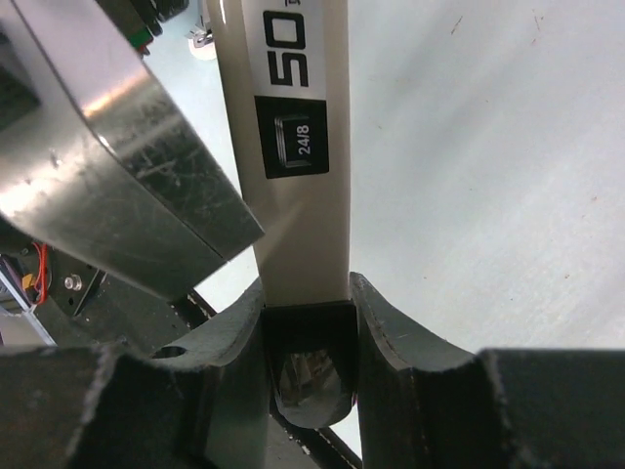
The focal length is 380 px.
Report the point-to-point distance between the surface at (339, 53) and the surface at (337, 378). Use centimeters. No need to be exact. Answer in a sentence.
A string stretched from the surface at (339, 53) to the surface at (337, 378) would measure 9 centimetres.
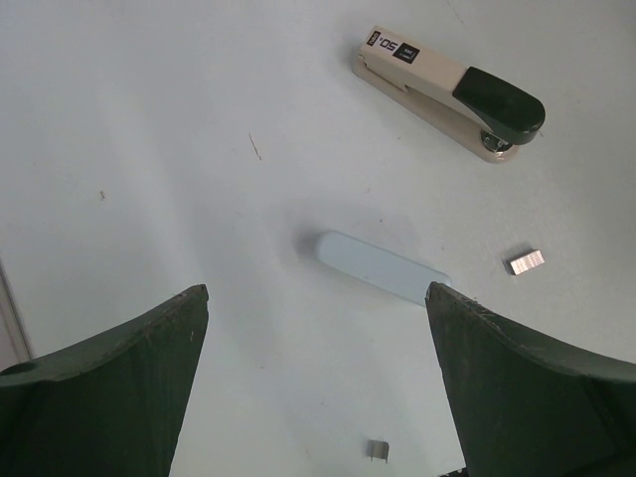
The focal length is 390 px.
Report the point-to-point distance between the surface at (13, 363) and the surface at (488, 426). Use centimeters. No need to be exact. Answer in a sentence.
A string stretched from the surface at (13, 363) to the surface at (488, 426) would measure 39 centimetres.
